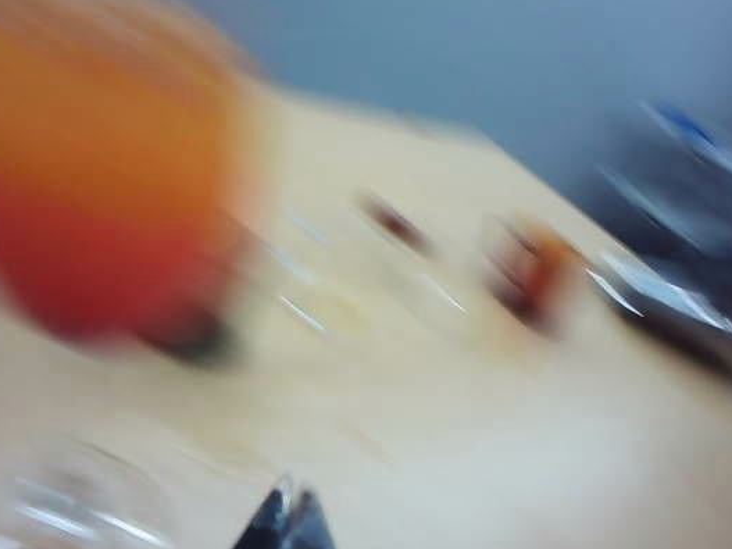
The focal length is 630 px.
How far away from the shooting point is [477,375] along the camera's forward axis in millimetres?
434

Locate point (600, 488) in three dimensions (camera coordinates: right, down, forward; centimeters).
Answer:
(14.0, 12.8, 38.5)

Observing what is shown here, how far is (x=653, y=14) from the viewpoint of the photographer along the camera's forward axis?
1417mm

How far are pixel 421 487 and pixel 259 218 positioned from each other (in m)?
0.26

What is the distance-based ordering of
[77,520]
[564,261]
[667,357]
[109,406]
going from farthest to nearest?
1. [667,357]
2. [564,261]
3. [109,406]
4. [77,520]

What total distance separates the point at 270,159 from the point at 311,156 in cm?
6.2

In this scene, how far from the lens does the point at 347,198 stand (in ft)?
1.98

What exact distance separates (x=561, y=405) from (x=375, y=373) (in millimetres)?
144

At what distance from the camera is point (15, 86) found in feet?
0.41

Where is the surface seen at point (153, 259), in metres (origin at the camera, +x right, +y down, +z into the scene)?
(-0.049, -0.004, 0.144)

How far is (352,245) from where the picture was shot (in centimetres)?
52.2

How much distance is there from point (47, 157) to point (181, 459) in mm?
190

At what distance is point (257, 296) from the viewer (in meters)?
0.41

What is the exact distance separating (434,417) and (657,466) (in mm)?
167

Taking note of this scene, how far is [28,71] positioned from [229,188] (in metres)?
0.05

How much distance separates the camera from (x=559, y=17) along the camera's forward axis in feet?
4.30

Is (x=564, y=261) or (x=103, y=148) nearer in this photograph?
(x=103, y=148)

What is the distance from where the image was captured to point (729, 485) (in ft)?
1.46

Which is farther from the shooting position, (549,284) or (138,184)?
(549,284)

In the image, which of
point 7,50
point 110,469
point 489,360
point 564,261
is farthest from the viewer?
point 564,261

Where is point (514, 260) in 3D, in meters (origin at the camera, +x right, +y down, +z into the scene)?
(0.127, -0.012, 0.541)

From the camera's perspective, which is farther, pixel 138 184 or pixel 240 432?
pixel 240 432

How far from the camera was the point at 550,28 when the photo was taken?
1321mm
